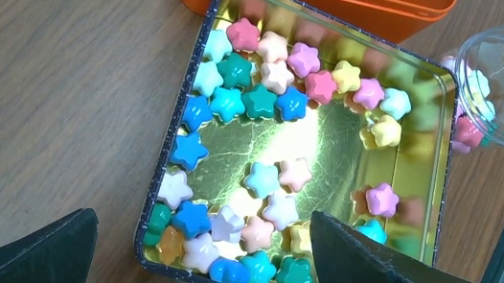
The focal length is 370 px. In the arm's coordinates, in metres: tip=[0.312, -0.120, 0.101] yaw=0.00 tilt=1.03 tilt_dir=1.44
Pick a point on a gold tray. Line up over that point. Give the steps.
Gold tray: pixel (325, 137)
Spot straight below the gripper: (180, 220)
Offset right in the picture ~ 0.104 m
Offset up in the picture ~ 0.059 m
Picture right, in the arm's axes = (cos(yaw), sin(yaw)) = (cos(0.00), sin(0.00)) = (1.000, 0.000)
Picture up, in the arm's axes = (-sin(yaw), cos(yaw)) = (0.000, 1.000)
Move = offset right * picture right + offset up * picture up = 0.104 * (1.000, 0.000) + 0.059 * (0.000, 1.000) = (0.104, 0.059) m
Target = tip + move = (0.312, -0.120) + (0.104, 0.059) = (0.416, -0.061) m
Distance to move = sqrt(0.104**2 + 0.059**2) = 0.120 m
Lined up already (within 0.02 m)? 0.120 >= 0.02, so no
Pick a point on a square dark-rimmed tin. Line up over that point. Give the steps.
Square dark-rimmed tin: pixel (416, 164)
Spot straight below the gripper: (180, 220)
Offset right in the picture ~ 0.163 m
Offset up in the picture ~ 0.039 m
Picture right, in the arm's axes = (cos(yaw), sin(yaw)) = (cos(0.00), sin(0.00)) = (1.000, 0.000)
Picture up, in the arm's axes = (-sin(yaw), cos(yaw)) = (0.000, 1.000)
Move = offset right * picture right + offset up * picture up = 0.163 * (1.000, 0.000) + 0.039 * (0.000, 1.000) = (0.163, 0.039) m
Target = tip + move = (0.312, -0.120) + (0.163, 0.039) = (0.475, -0.081) m
Distance to move = sqrt(0.163**2 + 0.039**2) = 0.168 m
Lined up already (within 0.02 m)? 0.168 >= 0.02, so no
